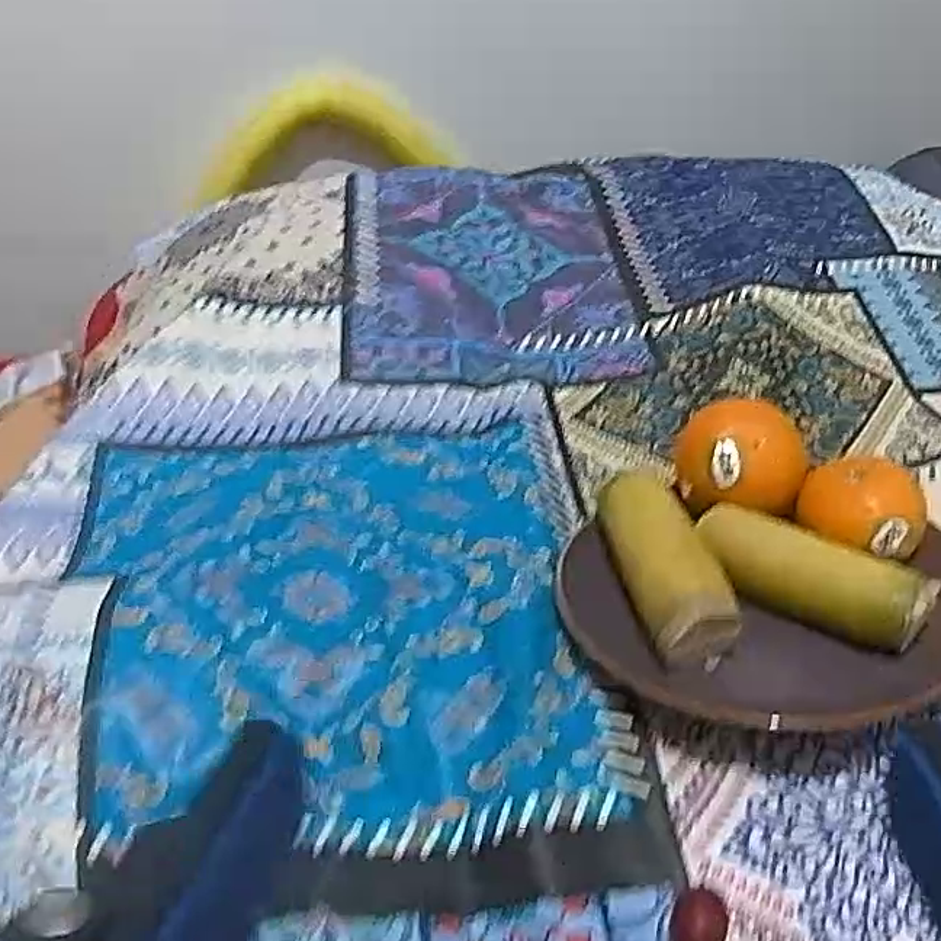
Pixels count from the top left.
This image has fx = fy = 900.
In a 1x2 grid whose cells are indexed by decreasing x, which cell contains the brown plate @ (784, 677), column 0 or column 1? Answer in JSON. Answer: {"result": "column 0"}
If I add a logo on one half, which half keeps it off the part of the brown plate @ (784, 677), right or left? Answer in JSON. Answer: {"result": "left"}
